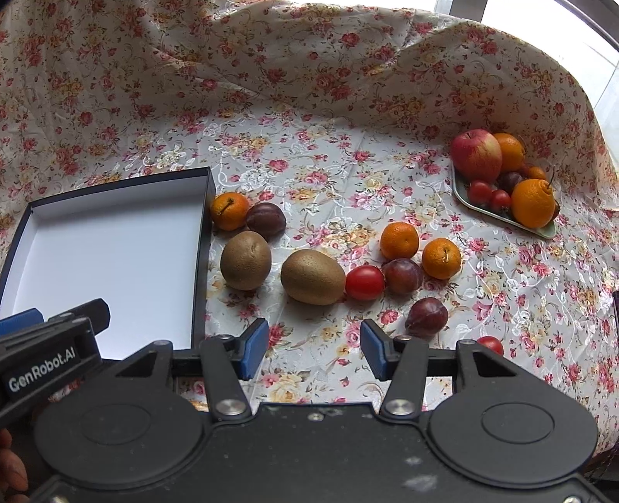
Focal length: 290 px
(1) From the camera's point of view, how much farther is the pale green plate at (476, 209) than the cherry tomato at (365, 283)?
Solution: 0.072 m.
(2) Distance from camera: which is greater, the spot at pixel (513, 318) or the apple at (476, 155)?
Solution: The apple at (476, 155).
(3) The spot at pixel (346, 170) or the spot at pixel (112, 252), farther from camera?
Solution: The spot at pixel (346, 170).
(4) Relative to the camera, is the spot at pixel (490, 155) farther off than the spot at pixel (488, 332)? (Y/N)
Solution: Y.
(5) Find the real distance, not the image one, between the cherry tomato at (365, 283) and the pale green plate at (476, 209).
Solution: 0.193 m.
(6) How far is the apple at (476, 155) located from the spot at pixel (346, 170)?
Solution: 0.171 m.
